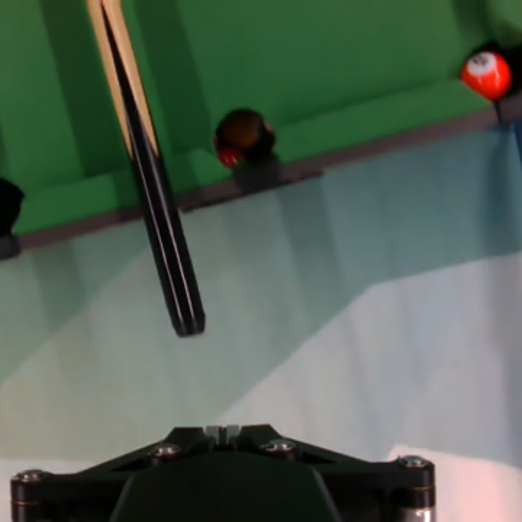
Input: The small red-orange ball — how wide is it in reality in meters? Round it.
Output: 0.03
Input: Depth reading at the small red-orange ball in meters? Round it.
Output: 0.36
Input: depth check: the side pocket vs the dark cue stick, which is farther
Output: side pocket
